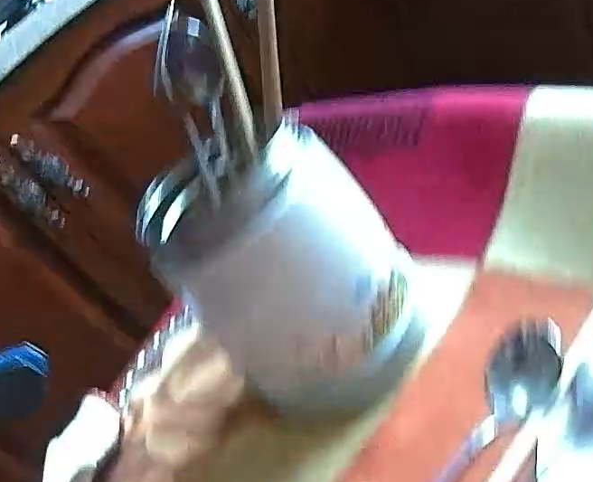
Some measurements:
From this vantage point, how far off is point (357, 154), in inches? Roughly 15.1 in.
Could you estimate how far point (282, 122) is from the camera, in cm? Roughly 23.9 cm.
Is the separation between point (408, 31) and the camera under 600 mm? No.
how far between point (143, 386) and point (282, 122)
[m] Roughly 0.244 m.
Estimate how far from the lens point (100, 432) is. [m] Roughly 0.346 m.
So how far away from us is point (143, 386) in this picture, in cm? Roughly 39.5 cm.
